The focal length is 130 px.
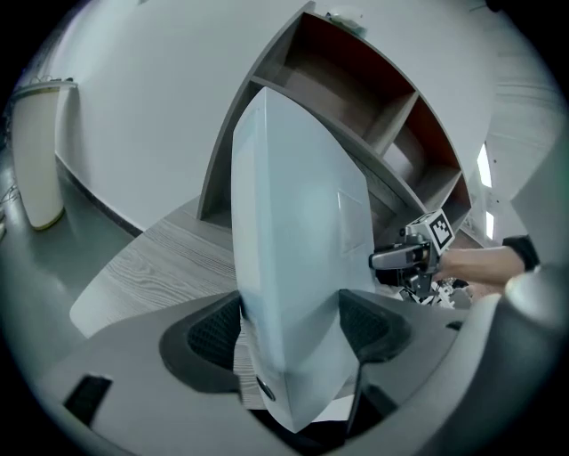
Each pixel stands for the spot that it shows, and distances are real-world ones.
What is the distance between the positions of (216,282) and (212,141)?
1.299ft

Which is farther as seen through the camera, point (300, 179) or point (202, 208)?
point (202, 208)

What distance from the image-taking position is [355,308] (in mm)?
65

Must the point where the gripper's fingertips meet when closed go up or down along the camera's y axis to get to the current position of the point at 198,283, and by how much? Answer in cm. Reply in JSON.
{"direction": "down", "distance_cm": 4.3}

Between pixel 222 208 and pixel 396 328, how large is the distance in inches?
18.07

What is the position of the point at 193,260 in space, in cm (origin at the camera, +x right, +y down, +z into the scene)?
(-17.9, 6.3, 22.4)

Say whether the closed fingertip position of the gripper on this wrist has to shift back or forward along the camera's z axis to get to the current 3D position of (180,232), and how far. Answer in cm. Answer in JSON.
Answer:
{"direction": "forward", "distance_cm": 14.1}

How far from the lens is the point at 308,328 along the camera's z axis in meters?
0.07

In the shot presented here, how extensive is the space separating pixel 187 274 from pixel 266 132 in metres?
0.25

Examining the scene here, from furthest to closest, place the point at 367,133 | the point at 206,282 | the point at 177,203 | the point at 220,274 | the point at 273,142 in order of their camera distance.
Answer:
the point at 177,203
the point at 367,133
the point at 220,274
the point at 206,282
the point at 273,142

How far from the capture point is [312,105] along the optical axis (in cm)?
19.6

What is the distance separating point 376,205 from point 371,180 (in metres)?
0.11

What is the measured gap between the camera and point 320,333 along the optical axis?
0.234ft

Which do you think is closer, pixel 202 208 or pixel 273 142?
pixel 273 142

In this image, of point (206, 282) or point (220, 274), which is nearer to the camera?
point (206, 282)

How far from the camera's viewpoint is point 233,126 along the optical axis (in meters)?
0.23

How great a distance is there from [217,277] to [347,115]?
1.701 feet

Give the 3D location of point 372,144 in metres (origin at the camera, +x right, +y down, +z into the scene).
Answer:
(0.211, -0.205, 0.268)

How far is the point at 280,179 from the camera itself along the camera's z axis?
0.06 meters

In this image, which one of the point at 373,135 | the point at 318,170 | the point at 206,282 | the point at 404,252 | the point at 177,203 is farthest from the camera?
the point at 177,203

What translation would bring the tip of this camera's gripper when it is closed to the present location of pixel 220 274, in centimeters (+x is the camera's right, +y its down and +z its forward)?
(-13.4, 3.7, 12.6)

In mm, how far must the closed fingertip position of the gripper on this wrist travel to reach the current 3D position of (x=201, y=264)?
208

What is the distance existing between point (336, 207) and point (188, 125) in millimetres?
513

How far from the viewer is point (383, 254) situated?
7.36 inches

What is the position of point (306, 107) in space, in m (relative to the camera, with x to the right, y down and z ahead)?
(0.037, -0.225, 0.200)

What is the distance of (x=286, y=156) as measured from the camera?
2.62 inches

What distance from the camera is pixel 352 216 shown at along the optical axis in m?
0.12
